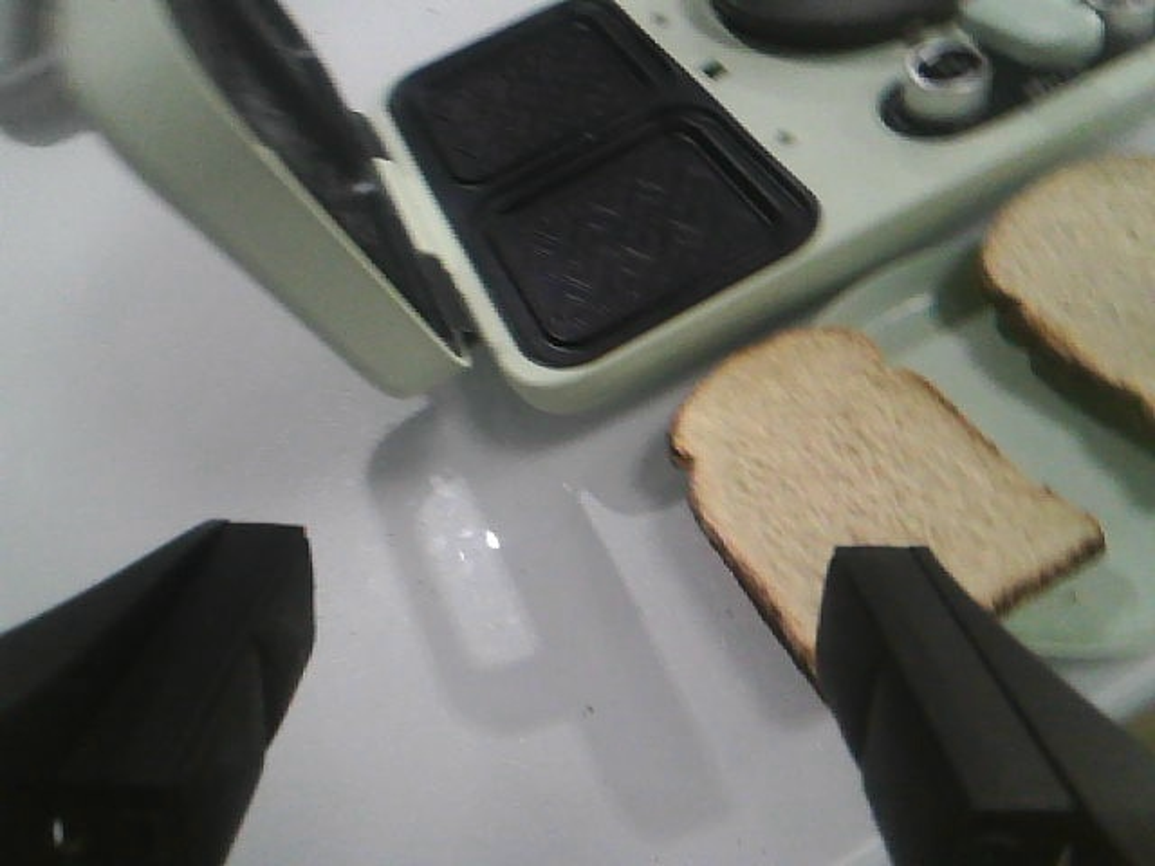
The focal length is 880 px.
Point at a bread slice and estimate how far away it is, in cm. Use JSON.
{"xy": [816, 450], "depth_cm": 33.8}
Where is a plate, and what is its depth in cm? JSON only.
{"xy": [921, 307], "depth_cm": 38.7}
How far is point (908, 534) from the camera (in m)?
0.312
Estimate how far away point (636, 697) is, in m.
0.334
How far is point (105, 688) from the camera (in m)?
0.078
